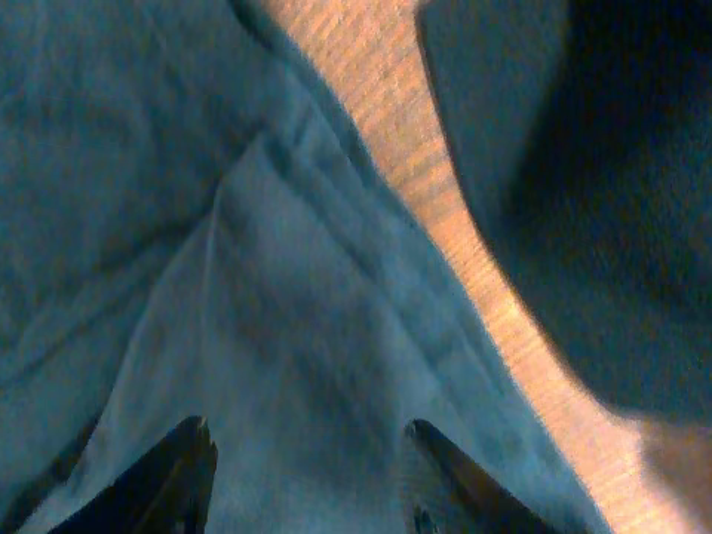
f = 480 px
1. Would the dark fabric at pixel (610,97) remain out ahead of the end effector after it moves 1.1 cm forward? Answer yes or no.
Yes.
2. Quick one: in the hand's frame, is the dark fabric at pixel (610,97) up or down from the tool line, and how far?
Up 2.5 in.
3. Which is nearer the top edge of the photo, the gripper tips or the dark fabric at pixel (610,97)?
The dark fabric at pixel (610,97).
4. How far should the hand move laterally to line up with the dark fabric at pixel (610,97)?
Right 2.3 in.
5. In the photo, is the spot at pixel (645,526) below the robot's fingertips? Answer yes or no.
Yes.
